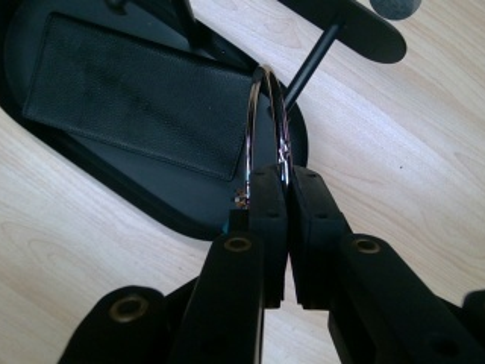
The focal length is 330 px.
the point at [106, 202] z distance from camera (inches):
12.0
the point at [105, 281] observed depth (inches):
12.1
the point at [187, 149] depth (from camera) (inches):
11.4
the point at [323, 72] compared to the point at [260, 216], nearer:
point at [260, 216]
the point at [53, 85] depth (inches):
11.1
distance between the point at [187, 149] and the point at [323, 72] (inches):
5.5
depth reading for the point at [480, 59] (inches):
11.4
